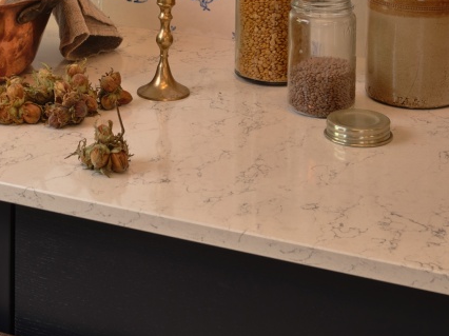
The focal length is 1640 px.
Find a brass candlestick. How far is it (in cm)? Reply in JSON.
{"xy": [164, 43], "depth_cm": 211.2}
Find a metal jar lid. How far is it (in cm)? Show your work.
Position in the image: (358, 127)
Opposite edges: (327, 125), (391, 132)
Size in the image = sqrt((391 - 327)**2 + (132 - 125)**2) = 64 px
Actual size ~ 7.8 cm
Distance = focal length * actual size / size in the image = 1640 * 7.8 / 64 = 199.9 cm
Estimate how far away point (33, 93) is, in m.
2.065
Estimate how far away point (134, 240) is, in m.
1.839
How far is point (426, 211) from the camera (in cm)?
179.9
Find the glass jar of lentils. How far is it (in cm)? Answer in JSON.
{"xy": [266, 1], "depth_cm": 215.2}
